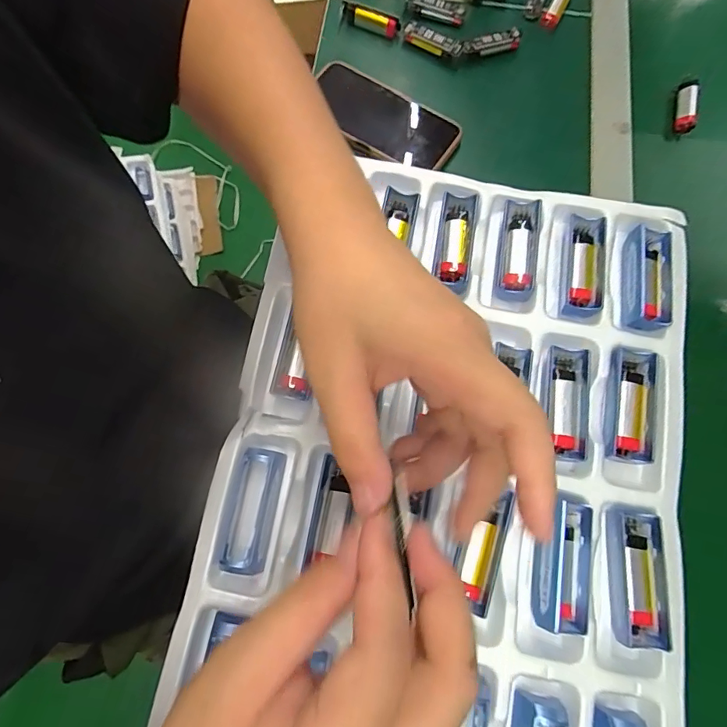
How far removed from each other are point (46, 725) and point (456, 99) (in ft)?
2.775

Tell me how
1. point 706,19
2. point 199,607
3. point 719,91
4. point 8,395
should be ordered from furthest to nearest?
point 719,91 → point 706,19 → point 8,395 → point 199,607

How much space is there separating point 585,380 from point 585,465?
0.060 meters

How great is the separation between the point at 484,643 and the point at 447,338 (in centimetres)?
21.6

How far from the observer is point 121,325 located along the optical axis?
34.7 centimetres

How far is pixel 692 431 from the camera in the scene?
30.51 inches

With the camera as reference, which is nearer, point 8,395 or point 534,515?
point 534,515

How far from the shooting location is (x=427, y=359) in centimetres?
17.1

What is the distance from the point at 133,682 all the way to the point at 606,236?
2.394 ft

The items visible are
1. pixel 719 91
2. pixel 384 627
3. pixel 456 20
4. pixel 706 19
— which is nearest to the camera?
pixel 384 627

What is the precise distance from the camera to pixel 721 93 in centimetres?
118.5

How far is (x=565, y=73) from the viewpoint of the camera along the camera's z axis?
501 mm

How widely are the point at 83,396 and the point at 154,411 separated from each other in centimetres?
5.0

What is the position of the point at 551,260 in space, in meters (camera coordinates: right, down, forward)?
(0.145, -0.080, 0.354)

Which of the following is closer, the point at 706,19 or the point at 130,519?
the point at 130,519

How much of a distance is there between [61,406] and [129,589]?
0.142 metres

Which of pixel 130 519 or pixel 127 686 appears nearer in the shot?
pixel 130 519

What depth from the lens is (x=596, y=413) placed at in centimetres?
32.3

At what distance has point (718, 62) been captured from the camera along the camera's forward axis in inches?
43.61

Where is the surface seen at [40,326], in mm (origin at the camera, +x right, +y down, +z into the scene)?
(-231, -27, 330)

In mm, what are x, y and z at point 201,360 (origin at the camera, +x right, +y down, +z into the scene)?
(-129, -2, 366)

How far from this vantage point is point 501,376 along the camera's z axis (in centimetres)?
16.6

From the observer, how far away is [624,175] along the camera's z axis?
19.36 inches
